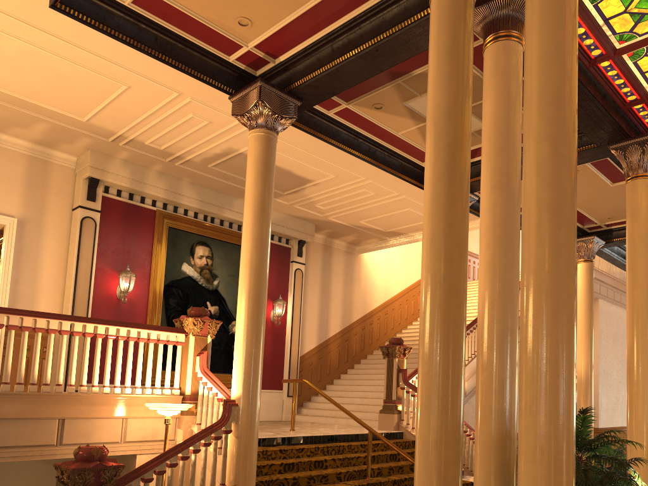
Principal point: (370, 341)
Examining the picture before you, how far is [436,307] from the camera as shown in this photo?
13.2 ft

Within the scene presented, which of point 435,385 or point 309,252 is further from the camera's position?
point 309,252

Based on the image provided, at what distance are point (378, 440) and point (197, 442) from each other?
14.0ft

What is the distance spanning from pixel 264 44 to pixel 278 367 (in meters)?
7.76

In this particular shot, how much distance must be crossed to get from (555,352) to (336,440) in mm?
6048

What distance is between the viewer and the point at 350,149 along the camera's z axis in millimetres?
8515

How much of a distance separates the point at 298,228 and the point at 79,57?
21.3 feet

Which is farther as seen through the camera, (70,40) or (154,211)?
(154,211)

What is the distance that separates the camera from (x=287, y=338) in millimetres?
13151

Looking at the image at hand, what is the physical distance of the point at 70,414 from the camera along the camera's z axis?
20.5ft

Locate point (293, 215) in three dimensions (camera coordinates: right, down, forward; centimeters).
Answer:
(-176, -294, 1287)

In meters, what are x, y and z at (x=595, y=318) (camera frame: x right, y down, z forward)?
(7.75, -0.76, 18.74)

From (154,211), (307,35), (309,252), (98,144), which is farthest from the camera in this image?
(309,252)

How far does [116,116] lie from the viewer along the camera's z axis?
8450mm

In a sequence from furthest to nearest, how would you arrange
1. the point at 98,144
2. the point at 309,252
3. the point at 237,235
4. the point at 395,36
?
the point at 309,252 > the point at 237,235 > the point at 98,144 > the point at 395,36

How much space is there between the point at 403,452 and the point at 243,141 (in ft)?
18.8

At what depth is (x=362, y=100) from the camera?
24.8 ft

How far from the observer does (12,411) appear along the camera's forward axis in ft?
19.1

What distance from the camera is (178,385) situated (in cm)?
725

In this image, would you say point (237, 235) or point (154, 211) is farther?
point (237, 235)

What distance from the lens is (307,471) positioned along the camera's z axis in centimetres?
771

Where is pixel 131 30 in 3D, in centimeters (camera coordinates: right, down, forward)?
(-261, -339, 600)

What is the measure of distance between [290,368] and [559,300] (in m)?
10.2
